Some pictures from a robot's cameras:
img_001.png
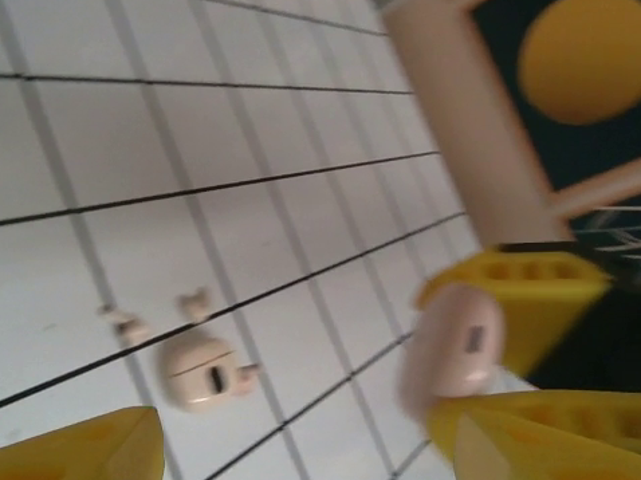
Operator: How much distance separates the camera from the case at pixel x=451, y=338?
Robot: 0.161 metres
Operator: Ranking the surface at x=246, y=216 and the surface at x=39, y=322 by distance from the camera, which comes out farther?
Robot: The surface at x=246, y=216
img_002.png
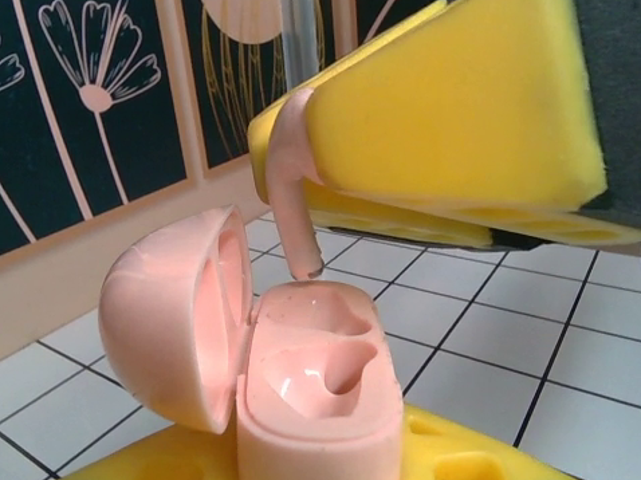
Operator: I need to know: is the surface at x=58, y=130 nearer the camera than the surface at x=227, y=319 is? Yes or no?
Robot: No
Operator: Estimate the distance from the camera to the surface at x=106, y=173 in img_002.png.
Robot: 0.638 metres
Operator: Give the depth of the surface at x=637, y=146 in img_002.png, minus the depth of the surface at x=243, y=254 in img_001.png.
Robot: -0.374 metres
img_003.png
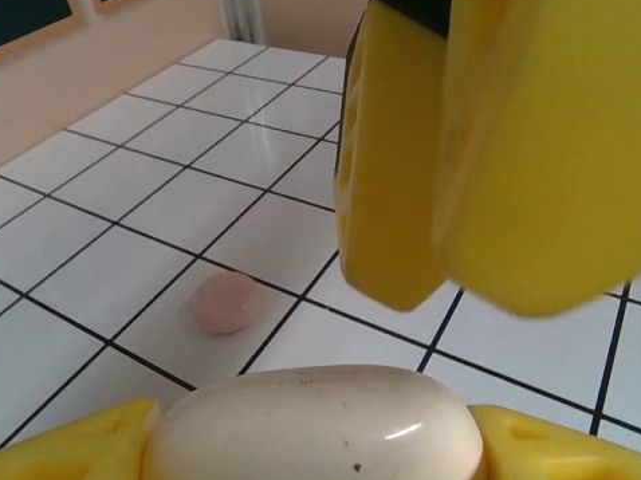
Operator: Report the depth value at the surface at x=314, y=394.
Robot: 0.076 metres
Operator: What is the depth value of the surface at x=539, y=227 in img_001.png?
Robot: 0.815 metres
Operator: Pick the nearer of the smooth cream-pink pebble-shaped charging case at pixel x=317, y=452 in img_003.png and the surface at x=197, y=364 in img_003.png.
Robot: The smooth cream-pink pebble-shaped charging case at pixel x=317, y=452 in img_003.png
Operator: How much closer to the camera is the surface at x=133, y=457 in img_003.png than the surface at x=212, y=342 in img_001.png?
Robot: 0.299 metres
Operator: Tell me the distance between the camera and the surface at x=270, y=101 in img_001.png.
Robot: 0.550 metres
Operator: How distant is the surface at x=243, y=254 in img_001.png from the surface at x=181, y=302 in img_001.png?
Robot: 0.080 metres
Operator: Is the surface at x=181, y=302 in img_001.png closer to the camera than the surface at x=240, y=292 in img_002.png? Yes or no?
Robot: No
